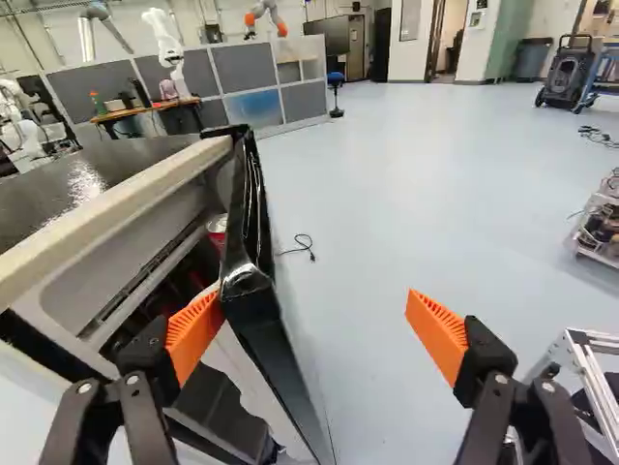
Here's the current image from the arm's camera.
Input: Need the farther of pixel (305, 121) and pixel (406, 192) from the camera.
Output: pixel (305, 121)
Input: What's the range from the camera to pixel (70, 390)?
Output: approximately 0.09 m
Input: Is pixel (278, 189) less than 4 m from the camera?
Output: yep
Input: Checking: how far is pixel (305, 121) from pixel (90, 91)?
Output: approximately 2.74 m
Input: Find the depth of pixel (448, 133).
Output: approximately 2.96 m
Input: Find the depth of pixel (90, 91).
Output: approximately 2.24 m
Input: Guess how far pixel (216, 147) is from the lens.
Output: approximately 0.43 m
